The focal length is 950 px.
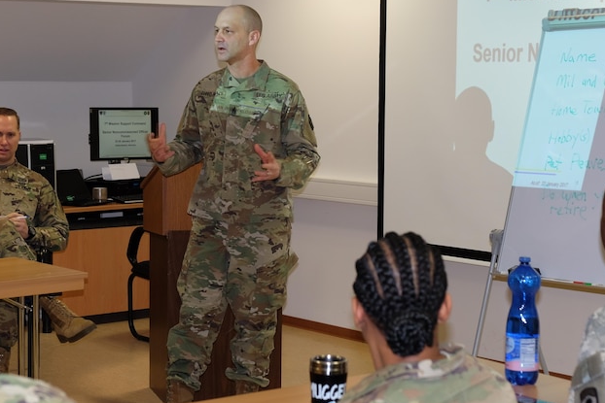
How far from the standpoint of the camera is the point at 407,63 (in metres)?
4.99

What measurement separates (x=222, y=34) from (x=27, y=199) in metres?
1.55

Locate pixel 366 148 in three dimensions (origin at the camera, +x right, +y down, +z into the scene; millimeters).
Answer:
(382, -321, 5697)

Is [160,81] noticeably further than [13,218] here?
Yes

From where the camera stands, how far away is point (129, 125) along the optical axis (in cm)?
679

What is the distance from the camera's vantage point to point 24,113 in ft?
22.7

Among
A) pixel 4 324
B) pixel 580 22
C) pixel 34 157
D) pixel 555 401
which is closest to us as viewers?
pixel 555 401

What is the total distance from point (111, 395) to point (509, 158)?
7.45ft

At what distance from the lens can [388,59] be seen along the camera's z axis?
509cm

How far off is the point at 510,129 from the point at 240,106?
4.28 feet

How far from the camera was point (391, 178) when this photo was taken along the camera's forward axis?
16.7 feet

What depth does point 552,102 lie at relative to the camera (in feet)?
11.1

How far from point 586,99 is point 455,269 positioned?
201cm

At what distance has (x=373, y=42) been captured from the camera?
5.61 meters

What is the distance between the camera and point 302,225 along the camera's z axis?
620 cm

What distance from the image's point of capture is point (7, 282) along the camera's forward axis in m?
3.64

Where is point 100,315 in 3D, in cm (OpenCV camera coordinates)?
(-135, 76, 627)

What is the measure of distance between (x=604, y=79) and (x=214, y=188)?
1597 millimetres

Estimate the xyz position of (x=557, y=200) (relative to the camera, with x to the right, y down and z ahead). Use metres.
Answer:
(0.89, 0.00, 3.36)

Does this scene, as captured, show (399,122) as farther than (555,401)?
Yes

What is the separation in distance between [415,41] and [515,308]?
260cm

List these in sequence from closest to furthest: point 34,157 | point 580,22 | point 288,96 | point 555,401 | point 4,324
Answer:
point 555,401, point 580,22, point 288,96, point 4,324, point 34,157

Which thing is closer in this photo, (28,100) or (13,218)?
(13,218)
